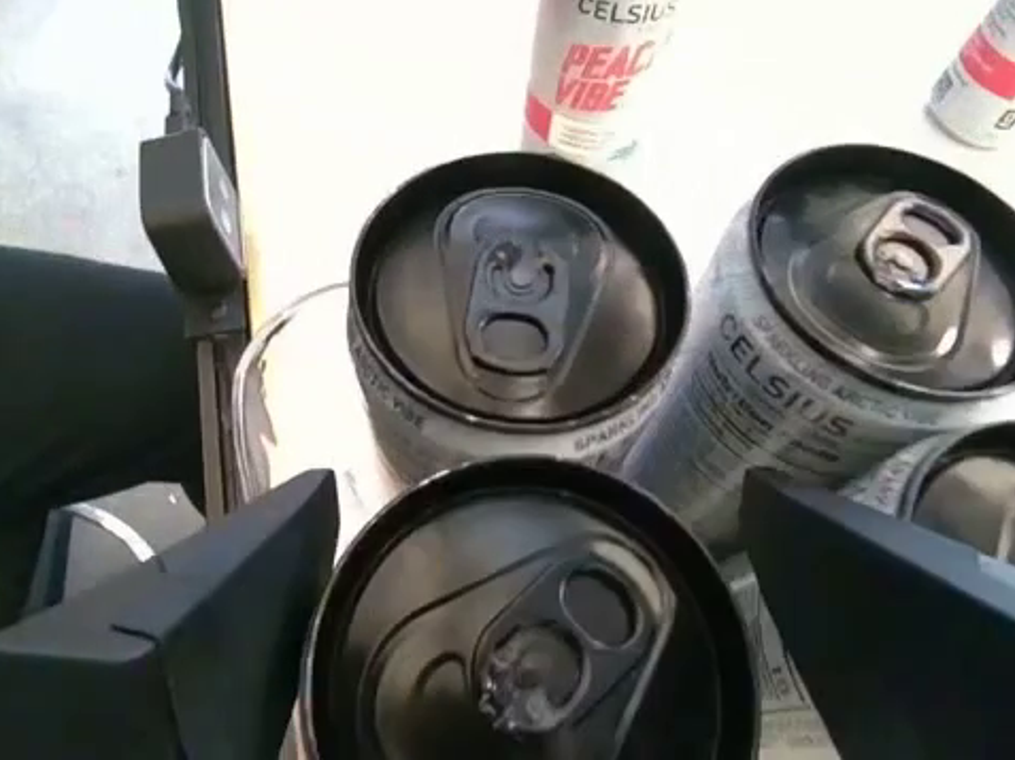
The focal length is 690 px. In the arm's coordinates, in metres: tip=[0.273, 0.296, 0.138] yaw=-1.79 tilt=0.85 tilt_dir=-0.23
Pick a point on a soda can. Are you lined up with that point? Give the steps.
Soda can: pixel (605, 32)
Where the gripper would land if lowered vertically: (550, 494)
Gap right in the image ≈ 0.034 m
Gap up in the image ≈ 0.195 m
Image right, in the arm's axes = (cos(yaw), sin(yaw)) = (cos(-1.79), sin(-1.79)) = (-0.217, -0.976)
Image up, in the arm's axes = (-sin(yaw), cos(yaw)) = (0.976, -0.217)
Move = gap right * image right + gap up * image up = 0.034 * (-0.217, -0.976) + 0.195 * (0.976, -0.217) = (0.183, -0.075) m
Goal = tip + move = (0.273, 0.296) + (0.183, -0.075) = (0.456, 0.221) m
Distance to move = sqrt(0.183^2 + (-0.075)^2) = 0.198 m
Lined up (within 0.02 m)? 0.198 >= 0.02, so no
